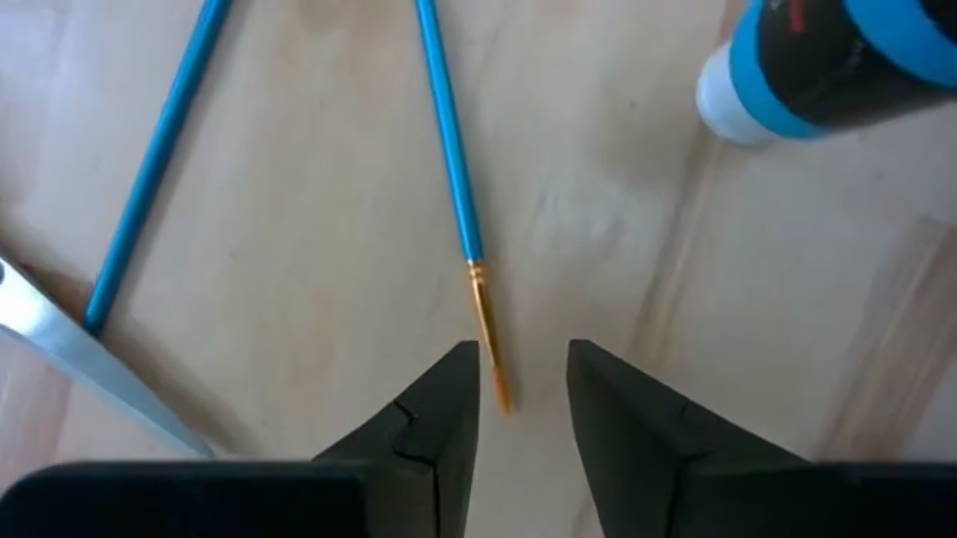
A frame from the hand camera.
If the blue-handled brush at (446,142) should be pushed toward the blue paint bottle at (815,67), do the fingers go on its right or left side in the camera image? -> left
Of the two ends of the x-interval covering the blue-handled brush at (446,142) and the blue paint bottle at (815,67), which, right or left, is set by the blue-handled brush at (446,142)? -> left
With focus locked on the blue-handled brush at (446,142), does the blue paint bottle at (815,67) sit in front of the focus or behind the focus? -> in front of the focus
